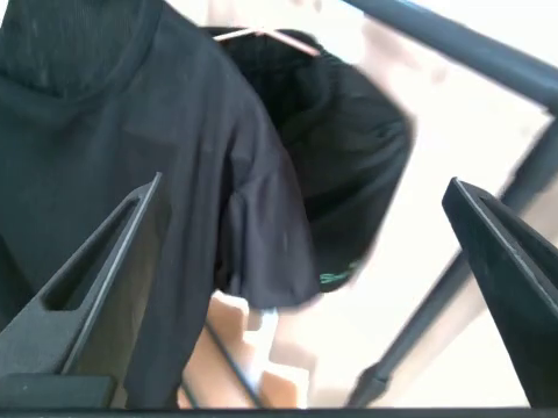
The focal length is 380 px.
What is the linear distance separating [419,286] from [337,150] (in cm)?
29.9

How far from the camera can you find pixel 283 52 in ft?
1.443

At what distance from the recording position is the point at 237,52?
1.431 ft

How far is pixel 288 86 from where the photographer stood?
476mm

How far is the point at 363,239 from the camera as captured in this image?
63.2 cm

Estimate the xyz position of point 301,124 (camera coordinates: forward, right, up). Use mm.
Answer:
(465, 28, 105)

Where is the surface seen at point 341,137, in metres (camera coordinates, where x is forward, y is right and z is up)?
(0.486, 0.081, 0.093)

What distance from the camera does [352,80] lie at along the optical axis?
1.465 feet

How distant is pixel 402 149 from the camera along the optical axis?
513 mm

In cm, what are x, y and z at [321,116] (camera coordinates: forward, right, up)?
(46.4, 5.3, 11.5)

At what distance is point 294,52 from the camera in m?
0.439

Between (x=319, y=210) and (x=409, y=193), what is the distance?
13.6cm

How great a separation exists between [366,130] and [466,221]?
0.374 meters

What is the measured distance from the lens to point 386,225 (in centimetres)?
60.7

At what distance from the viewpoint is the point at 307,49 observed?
43.0 cm
